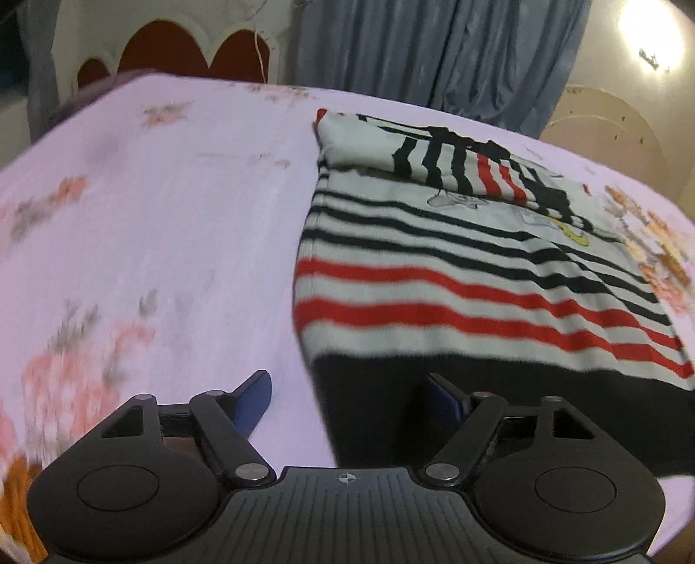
<question>How far from the camera would you say point 239,57 is? Give it in centimetres.</question>
<answer>129.3 cm</answer>
<question>Compute the depth of point 327,430 in camera coordinates. Give it in centimetres.</question>
<answer>12.9 cm</answer>
<question>Distance between point 327,430 and point 429,504 please
Give it in centimetres.</question>
<answer>8.2 cm</answer>
<question>Which sits closer to the camera, point 429,504 or point 84,272, in this frame?</question>
<answer>point 429,504</answer>
<question>Which lies at the greater depth: point 487,166 or point 483,267?</question>
<answer>point 487,166</answer>
<question>Could you tell me how far apart point 84,272 and point 125,251 really are? Give it in centimetres.</question>
<answer>3.4 cm</answer>
<question>I want to know how far point 125,251 is from the camera. Give it in centimetres.</question>
<answer>18.0 cm</answer>
<question>Point 487,166 to point 239,57, how far? Give it in centimetres.</question>
<answer>163.6 cm</answer>
